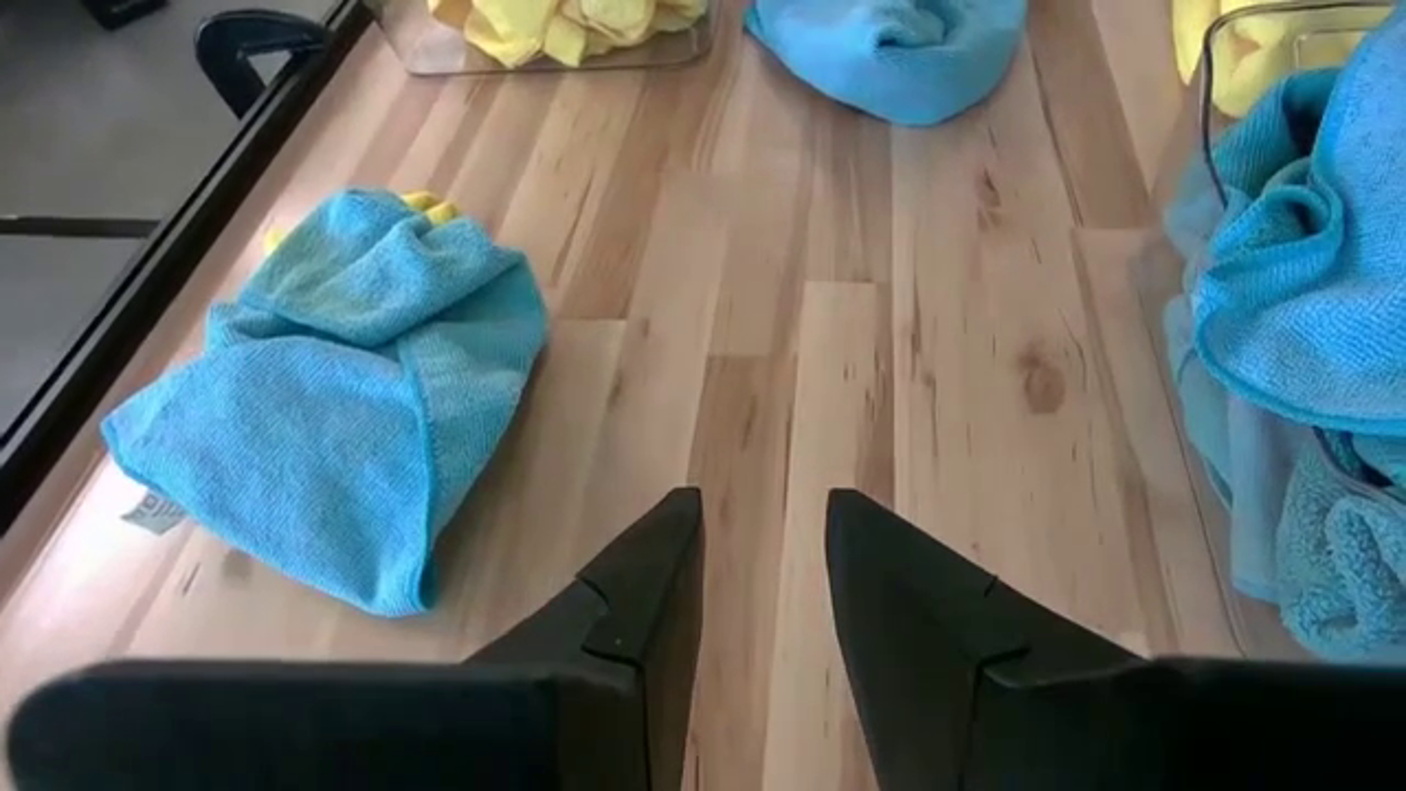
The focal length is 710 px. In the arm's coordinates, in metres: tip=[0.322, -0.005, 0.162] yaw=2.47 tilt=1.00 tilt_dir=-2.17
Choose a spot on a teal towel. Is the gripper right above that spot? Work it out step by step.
Teal towel: at (330, 385)
Spot straight below the gripper: (800, 754)
Error right in the image ≈ -0.177 m
Error up in the image ≈ 0.128 m
Image right, in the arm's axes = (cos(yaw), sin(yaw)) = (cos(2.47), sin(2.47)) = (-0.783, 0.622)
Image up, in the arm's axes = (-sin(yaw), cos(yaw)) = (-0.622, -0.783)
Move = error right × image right + error up × image up = -0.177 × (-0.783, 0.622) + 0.128 × (-0.622, -0.783) = (0.059, -0.210) m
Target = tip + move = (0.322, -0.005) + (0.059, -0.210) = (0.381, -0.215) m
Length of the move = √(0.059² + (-0.210)²) = 0.218 m
Lined up (within 0.02 m)? 0.218 ≥ 0.02, so no
